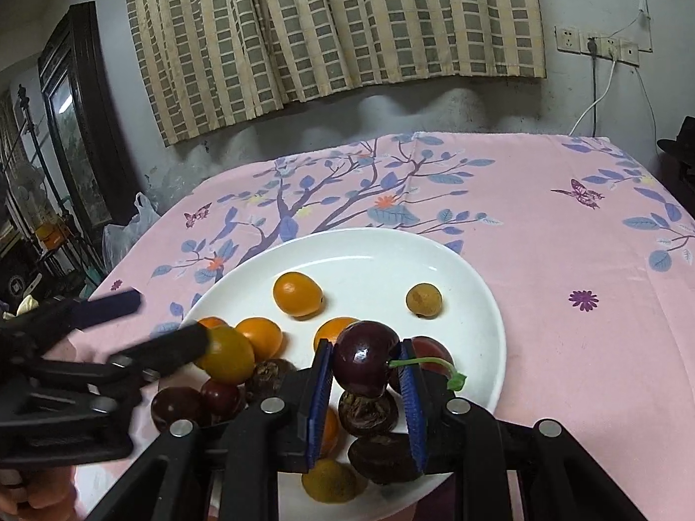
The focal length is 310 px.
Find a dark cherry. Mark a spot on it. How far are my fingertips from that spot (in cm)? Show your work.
Where the fingertips would meet: pixel (369, 355), depth ≈ 12.9 cm
Dark cherry: pixel (365, 346), depth ≈ 10.8 cm
Ahead = object depth - fingertip depth = 10.8 - 12.9 = -2.1 cm
Right of the fingertips ≈ -0.1 cm
Down from the fingertips ≈ -1.0 cm
Total distance = √(ahead² + right² + down²) = √((-2.1)² + (-0.1)² + (-1.0)²) = 2.3 cm
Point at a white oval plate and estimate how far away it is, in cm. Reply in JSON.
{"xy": [365, 270], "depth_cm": 27.4}
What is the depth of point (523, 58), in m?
0.602
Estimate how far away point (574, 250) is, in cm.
24.8
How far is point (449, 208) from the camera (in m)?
0.343
